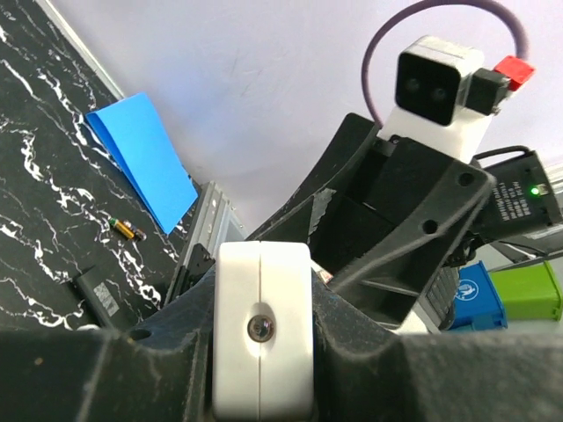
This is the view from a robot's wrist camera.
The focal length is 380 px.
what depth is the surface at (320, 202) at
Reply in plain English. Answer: It's about 22.5cm away.
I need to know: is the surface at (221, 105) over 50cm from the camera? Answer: yep
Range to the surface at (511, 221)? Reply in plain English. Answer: That's 27.3cm.
